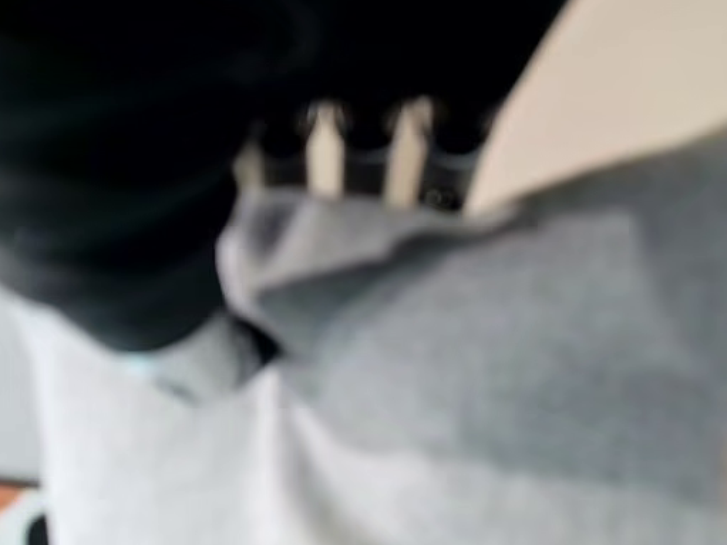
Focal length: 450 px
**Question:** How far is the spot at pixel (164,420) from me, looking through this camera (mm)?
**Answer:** 102 millimeters

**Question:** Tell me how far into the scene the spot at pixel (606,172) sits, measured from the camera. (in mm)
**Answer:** 110 millimeters

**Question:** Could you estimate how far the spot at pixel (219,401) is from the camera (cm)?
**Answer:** 9.5 centimeters

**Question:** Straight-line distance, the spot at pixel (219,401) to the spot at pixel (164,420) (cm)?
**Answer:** 1.9 centimeters

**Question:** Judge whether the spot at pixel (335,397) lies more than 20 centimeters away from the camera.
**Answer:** Nope

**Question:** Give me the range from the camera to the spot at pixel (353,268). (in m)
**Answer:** 0.107 meters

